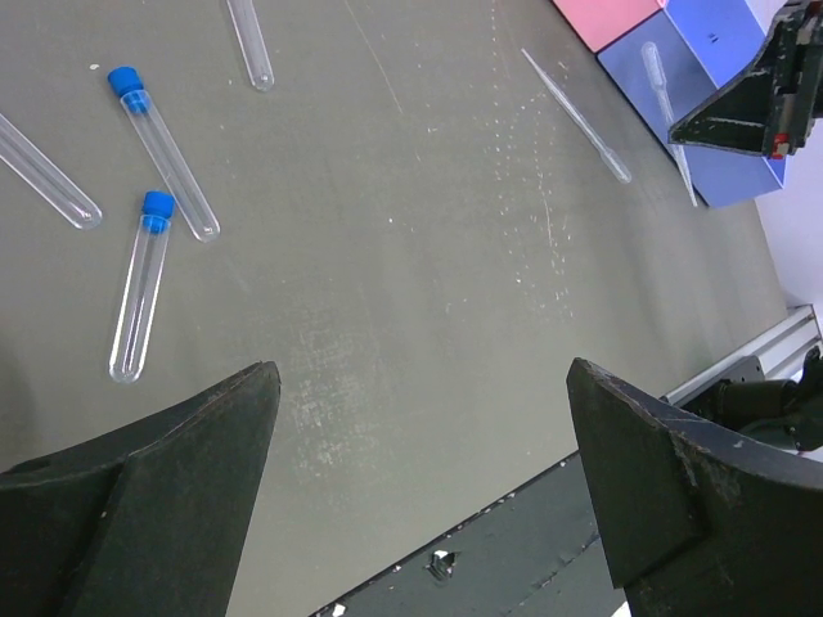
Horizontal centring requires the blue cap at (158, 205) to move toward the right.
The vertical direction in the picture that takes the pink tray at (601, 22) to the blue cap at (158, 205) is down.
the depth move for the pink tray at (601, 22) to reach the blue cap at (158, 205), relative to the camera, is closer
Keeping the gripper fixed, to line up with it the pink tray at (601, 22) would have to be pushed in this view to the left.
